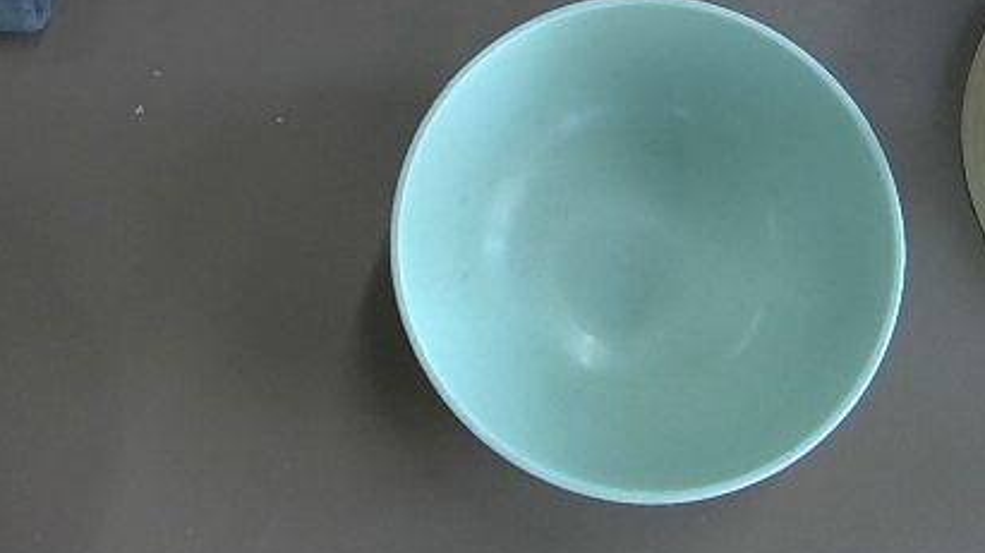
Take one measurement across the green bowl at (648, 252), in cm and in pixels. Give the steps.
Actual size ≈ 13.3 cm
Edge pixels: (391, 248), (902, 248)
Size in pixels = 902 − 391 = 511 px
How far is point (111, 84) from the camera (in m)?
0.364
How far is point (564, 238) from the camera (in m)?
0.340
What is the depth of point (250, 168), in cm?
35.7
